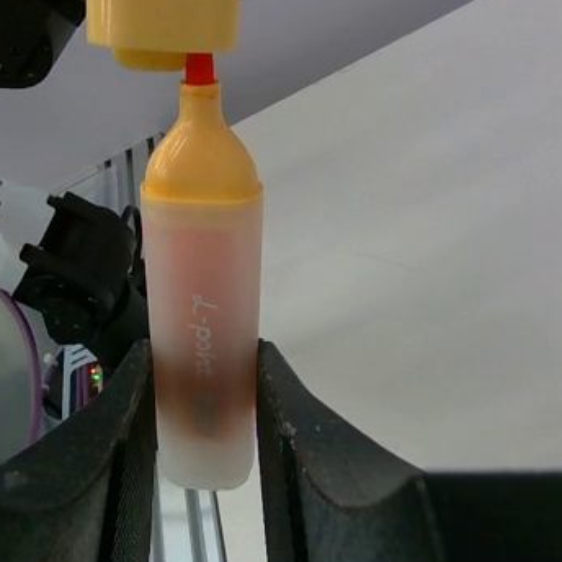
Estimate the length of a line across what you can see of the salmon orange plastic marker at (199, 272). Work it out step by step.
True size ≈ 2.2 cm
Edges: (147, 272), (260, 272)
Apparent size = 260 − 147 = 113 px
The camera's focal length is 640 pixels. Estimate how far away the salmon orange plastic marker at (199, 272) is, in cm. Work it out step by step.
Distance = focal length × true size / apparent size = 640 × 2.2 / 113 = 12.5 cm
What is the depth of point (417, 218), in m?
0.499
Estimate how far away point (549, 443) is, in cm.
35.4
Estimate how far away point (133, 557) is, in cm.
9.4
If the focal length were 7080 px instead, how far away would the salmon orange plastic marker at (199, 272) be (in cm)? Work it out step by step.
Distance = focal length × true size / apparent size = 7080 × 2.2 / 113 = 137.8 cm
